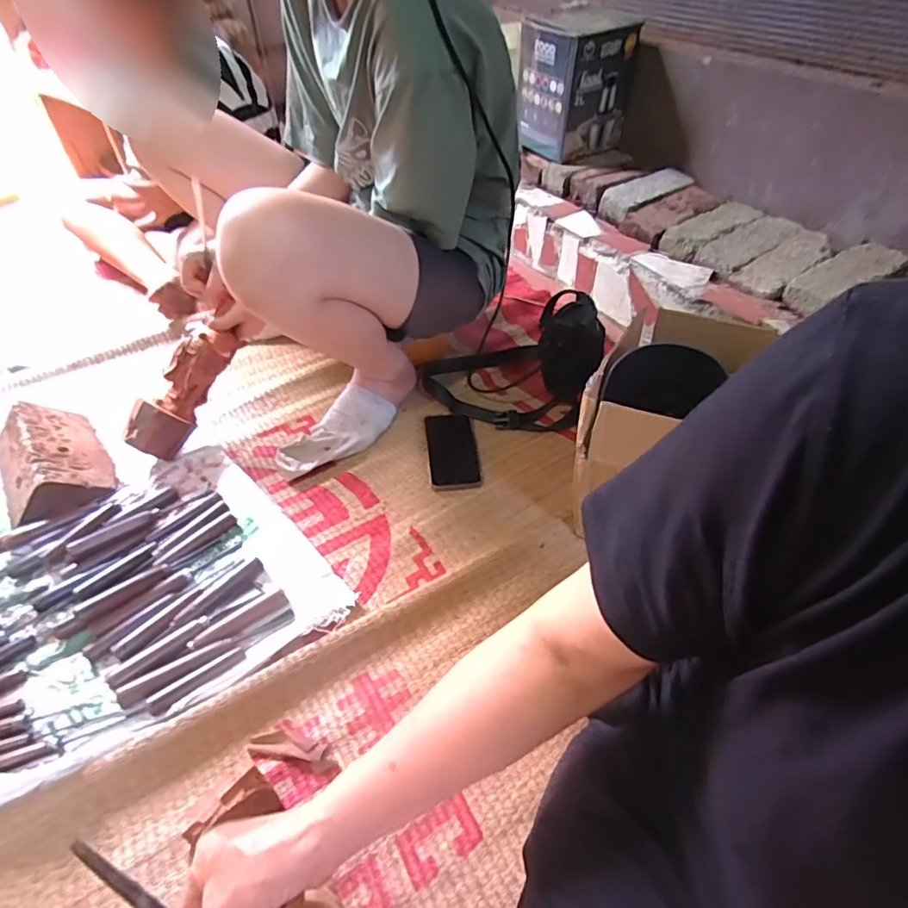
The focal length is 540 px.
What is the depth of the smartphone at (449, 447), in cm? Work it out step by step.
Edge pixels: (449, 414), (458, 489)
Real size across the view ≈ 11.8 cm
Size in pixels = √((458 - 449)² + (489 - 414)²) = 76 px
Depth = focal length × real size / size in pixels = 540 × 11.8 / 76 = 83.8 cm
